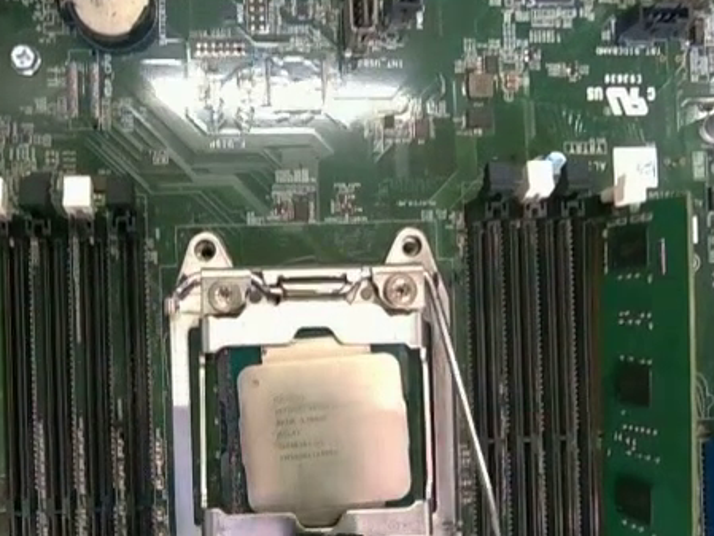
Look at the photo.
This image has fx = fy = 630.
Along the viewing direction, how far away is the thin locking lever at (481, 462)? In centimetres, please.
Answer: 17.3 centimetres
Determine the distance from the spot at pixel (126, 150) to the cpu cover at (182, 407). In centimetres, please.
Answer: 7.0 centimetres
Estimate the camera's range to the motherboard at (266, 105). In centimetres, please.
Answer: 17.4 centimetres
